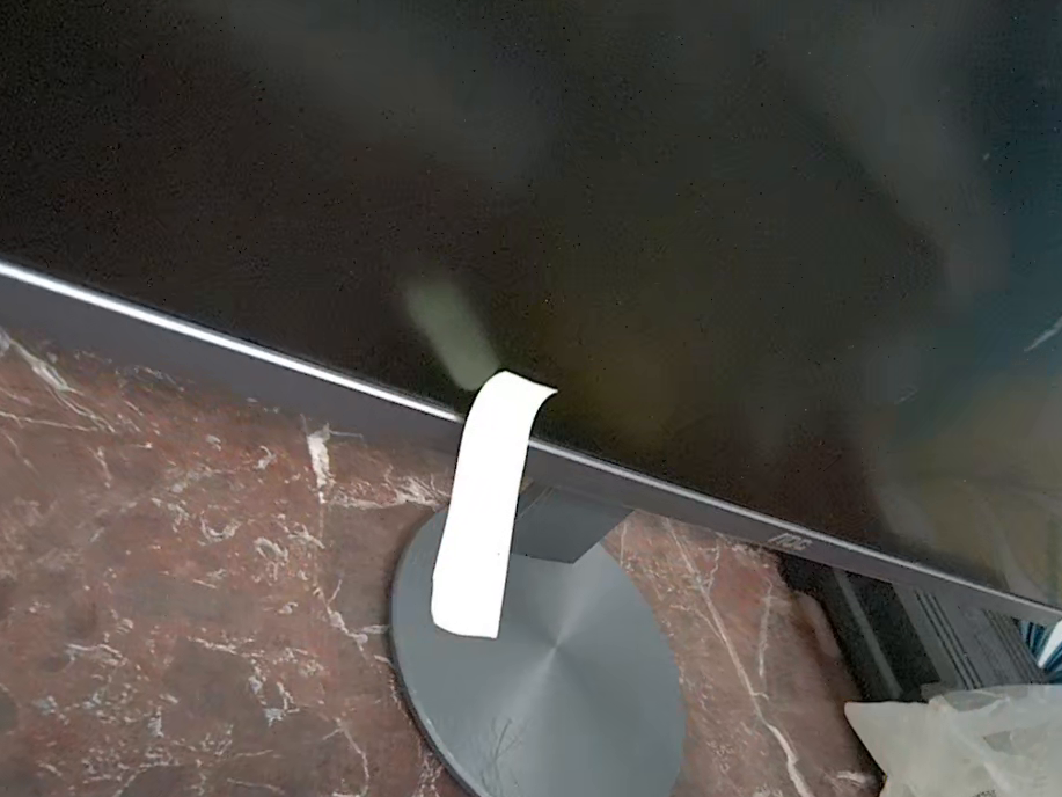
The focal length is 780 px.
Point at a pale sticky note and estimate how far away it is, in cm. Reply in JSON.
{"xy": [498, 425], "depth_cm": 21.9}
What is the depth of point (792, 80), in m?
0.16
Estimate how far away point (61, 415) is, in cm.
34.8
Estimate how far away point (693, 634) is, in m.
0.56
